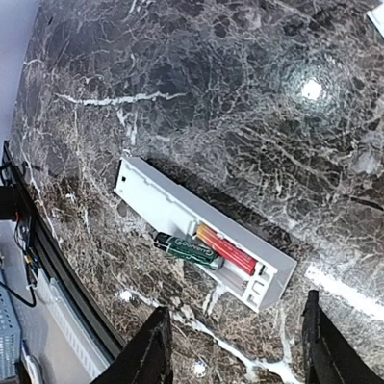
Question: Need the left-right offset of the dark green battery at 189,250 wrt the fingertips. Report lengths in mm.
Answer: Roughly 27 mm to the left.

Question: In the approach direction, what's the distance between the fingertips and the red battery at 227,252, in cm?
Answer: Around 7.0 cm to go.

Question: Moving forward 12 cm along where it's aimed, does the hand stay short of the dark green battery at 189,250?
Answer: nope

